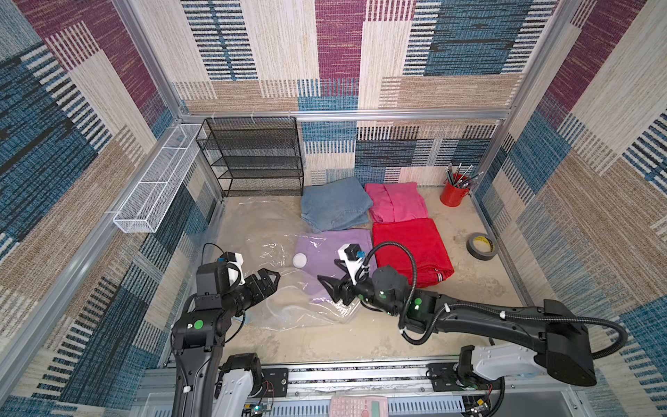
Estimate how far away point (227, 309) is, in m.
0.518
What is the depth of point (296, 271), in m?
0.864
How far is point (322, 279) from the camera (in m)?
0.659
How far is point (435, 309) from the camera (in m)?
0.538
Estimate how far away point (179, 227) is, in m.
0.952
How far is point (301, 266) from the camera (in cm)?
95.4
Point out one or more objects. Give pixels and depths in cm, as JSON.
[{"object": "pink folded trousers", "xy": [390, 202], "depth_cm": 109.7}, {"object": "blue denim jeans", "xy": [343, 203], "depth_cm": 111.6}]
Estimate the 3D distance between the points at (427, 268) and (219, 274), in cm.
68.2
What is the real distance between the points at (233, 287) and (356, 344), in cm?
44.5
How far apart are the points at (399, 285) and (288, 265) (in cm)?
53.1
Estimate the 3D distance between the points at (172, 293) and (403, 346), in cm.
78.7
